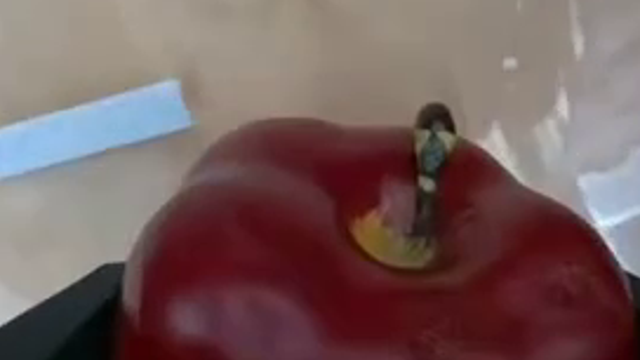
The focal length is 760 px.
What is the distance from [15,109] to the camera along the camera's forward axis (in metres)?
0.136

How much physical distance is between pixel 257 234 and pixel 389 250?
14 millimetres

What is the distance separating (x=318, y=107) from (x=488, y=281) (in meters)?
0.068

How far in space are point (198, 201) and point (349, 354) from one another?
2.3 cm

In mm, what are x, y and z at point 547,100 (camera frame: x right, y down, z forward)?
(42, -15, 143)

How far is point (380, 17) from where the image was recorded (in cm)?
13.5

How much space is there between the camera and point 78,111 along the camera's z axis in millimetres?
137

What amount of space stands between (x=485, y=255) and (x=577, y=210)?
0.078 meters

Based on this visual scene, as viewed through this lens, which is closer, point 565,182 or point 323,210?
point 323,210

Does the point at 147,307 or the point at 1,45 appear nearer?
the point at 147,307

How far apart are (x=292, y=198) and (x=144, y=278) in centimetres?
1.8

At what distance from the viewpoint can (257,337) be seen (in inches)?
2.90

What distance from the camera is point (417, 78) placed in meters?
0.139

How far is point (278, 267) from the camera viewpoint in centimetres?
7.6

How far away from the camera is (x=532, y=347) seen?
76mm

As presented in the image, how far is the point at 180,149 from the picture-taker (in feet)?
0.463

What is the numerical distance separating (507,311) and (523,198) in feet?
0.049

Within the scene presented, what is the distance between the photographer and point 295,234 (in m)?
0.078

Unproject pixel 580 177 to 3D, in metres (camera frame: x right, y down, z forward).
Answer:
(0.050, -0.001, 0.149)

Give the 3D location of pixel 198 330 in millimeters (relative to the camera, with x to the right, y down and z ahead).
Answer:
(-12, 15, 75)

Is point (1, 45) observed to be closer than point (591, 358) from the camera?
No
